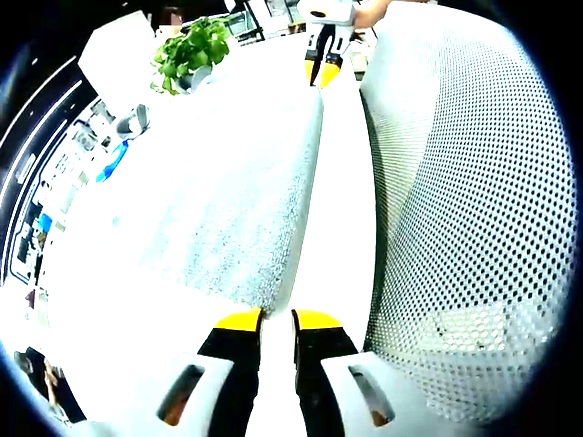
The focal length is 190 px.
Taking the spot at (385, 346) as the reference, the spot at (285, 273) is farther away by 51 mm.
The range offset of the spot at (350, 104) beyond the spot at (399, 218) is 103 mm.
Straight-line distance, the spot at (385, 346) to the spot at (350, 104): 298 mm.
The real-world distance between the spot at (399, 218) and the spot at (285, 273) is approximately 102 mm.
